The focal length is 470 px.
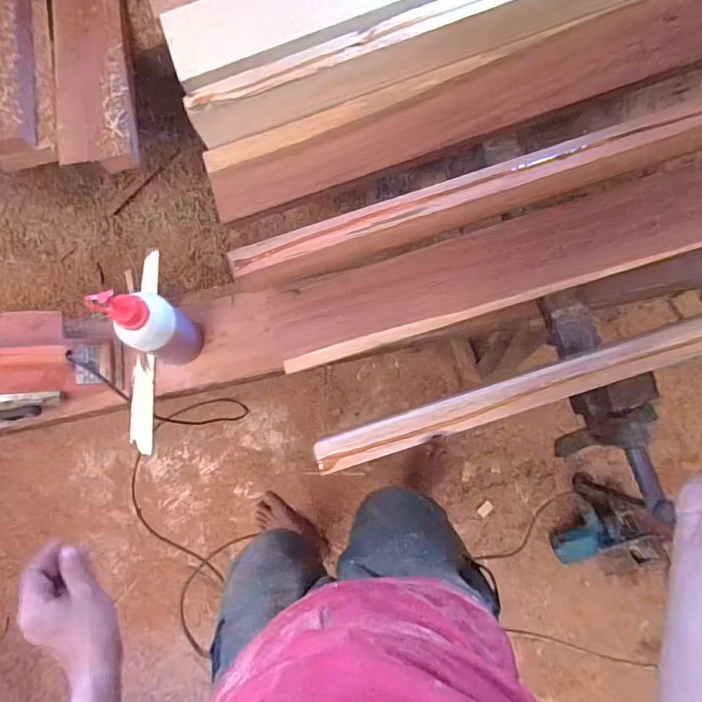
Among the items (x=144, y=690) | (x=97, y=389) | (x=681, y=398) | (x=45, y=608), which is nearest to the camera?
(x=45, y=608)

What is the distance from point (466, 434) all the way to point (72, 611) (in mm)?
1109

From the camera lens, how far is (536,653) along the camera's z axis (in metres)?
1.350

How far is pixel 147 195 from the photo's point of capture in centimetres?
104.1

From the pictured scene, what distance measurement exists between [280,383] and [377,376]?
28.7cm

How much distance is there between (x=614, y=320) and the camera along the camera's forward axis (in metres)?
1.322

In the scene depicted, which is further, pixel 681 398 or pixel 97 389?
pixel 681 398

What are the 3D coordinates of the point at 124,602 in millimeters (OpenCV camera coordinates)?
(-647, 712, 1286)

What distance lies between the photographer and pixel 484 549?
134.9 centimetres

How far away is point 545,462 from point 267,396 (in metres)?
0.807

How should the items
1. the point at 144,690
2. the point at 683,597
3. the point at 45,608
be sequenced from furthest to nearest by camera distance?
the point at 144,690, the point at 45,608, the point at 683,597

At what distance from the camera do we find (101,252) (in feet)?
3.231

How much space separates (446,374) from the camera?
1377 millimetres

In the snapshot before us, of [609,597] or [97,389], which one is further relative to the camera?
[609,597]

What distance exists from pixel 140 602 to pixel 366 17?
1.476 m

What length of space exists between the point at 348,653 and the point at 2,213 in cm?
104.3

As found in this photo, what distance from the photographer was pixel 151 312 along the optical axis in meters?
0.548

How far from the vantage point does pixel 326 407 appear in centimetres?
139.3

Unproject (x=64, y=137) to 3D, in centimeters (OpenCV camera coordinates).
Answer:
(-42.3, -31.2, 66.4)

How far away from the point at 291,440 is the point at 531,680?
2.998 feet

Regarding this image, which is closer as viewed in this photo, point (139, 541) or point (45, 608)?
point (45, 608)

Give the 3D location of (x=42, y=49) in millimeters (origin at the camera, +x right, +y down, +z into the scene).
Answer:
(-480, -464, 698)

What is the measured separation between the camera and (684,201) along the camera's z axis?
0.664 meters
